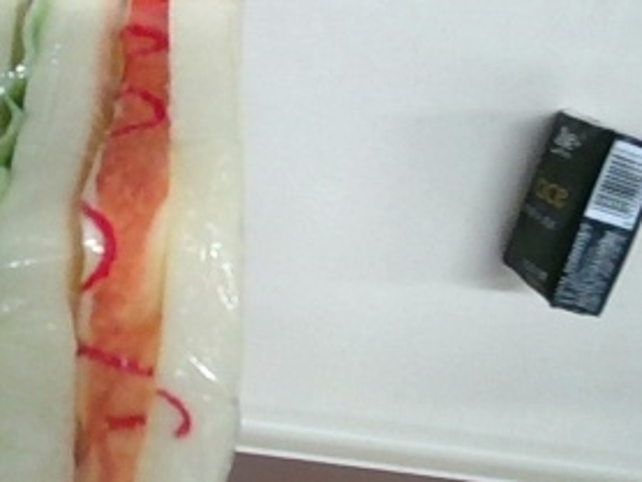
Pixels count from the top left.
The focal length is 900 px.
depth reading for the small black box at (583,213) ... 368 mm
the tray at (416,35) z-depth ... 386 mm
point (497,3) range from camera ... 388 mm
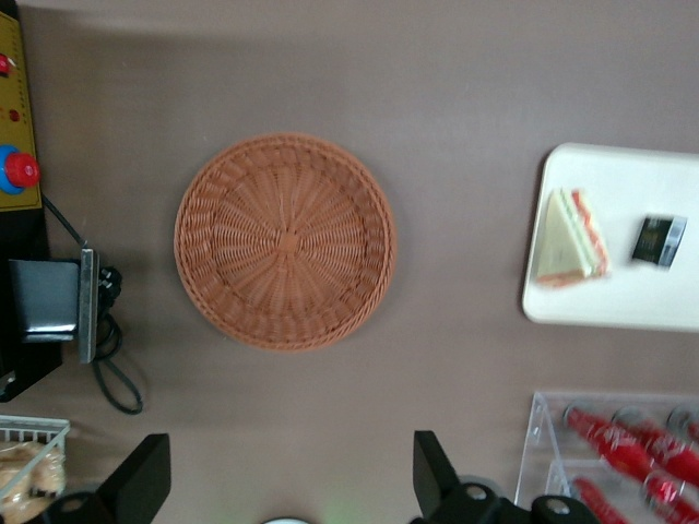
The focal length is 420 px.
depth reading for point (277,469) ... 691 mm
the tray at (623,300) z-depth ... 670 mm
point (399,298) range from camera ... 644 mm
